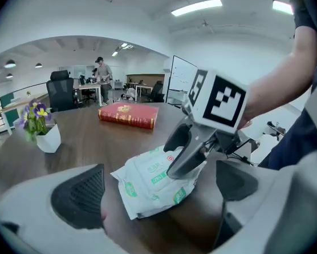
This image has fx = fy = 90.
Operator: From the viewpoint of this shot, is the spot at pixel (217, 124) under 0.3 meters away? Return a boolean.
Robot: True
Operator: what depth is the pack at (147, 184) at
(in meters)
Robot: ~0.15 meters
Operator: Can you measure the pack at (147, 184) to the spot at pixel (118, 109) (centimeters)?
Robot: ~37 centimeters
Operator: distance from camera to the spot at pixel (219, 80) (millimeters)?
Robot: ~91 millimeters
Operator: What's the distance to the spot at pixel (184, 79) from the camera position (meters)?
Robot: ~2.38 meters
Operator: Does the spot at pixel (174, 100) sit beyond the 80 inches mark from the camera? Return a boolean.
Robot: True
